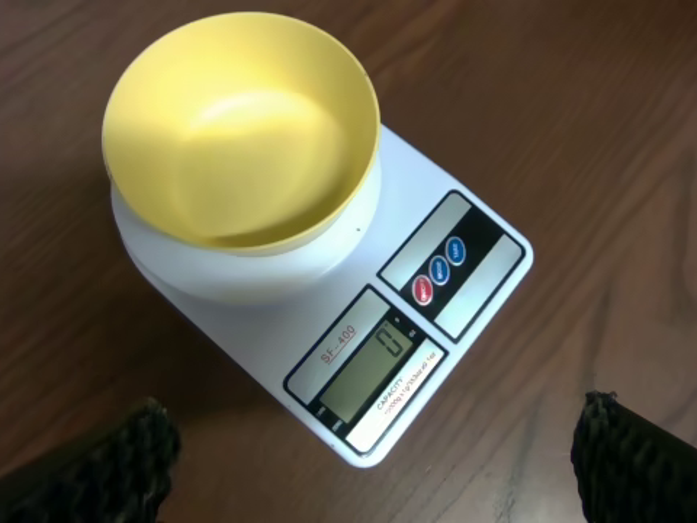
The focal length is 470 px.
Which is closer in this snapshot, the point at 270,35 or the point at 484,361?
the point at 270,35

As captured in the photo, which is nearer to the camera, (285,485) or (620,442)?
(620,442)

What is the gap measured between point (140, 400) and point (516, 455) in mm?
199

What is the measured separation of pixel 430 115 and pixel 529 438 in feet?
0.665

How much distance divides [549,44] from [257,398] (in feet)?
0.989

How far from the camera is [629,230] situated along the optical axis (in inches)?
10.90

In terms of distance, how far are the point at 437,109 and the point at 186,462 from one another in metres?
0.253

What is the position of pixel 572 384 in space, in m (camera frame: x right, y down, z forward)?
(0.123, 0.067, 0.250)

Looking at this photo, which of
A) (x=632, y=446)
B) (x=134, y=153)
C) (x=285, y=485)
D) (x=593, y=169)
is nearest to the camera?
(x=632, y=446)

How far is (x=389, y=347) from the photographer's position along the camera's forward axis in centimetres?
24.1

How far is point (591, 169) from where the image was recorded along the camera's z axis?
0.951ft

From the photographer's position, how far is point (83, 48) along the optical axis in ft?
1.072

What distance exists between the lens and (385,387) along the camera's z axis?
23.6 cm

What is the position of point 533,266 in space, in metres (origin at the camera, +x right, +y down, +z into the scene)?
(0.109, 0.003, 0.271)

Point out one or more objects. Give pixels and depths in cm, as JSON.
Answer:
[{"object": "scale", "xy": [249, 314], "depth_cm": 24.2}]

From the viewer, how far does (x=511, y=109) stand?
30.5 centimetres

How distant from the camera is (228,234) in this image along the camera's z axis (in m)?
0.236

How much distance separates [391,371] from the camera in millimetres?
239
